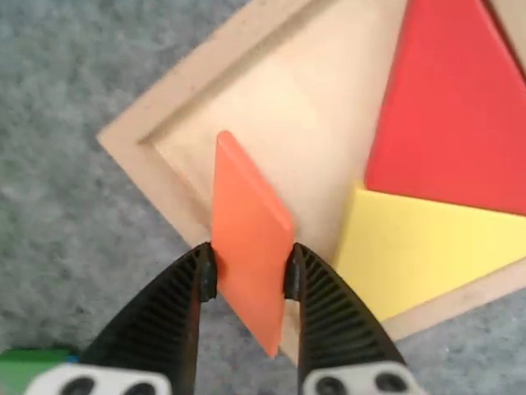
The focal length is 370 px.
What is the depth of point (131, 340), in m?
0.081
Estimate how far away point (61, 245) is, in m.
0.151
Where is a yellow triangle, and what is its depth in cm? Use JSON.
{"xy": [426, 247], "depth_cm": 12.2}
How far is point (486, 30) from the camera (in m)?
0.097
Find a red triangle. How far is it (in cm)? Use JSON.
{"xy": [448, 99], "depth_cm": 10.4}
